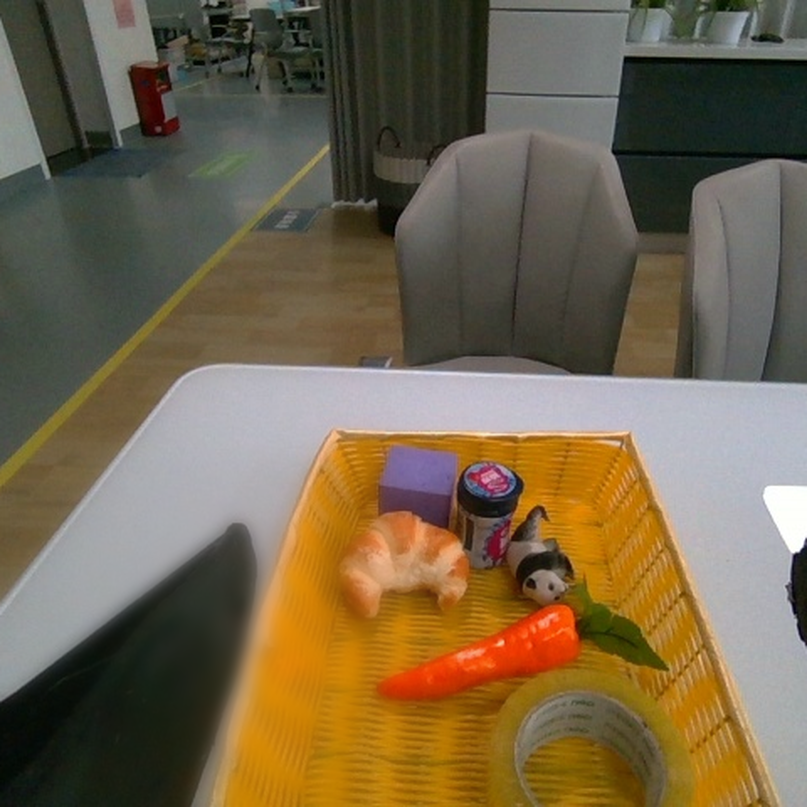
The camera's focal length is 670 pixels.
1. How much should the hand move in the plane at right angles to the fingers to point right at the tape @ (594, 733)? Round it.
right: 8 cm; down: 31 cm
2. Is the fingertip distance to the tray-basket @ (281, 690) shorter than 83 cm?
yep
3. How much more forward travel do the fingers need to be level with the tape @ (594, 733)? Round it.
18 cm
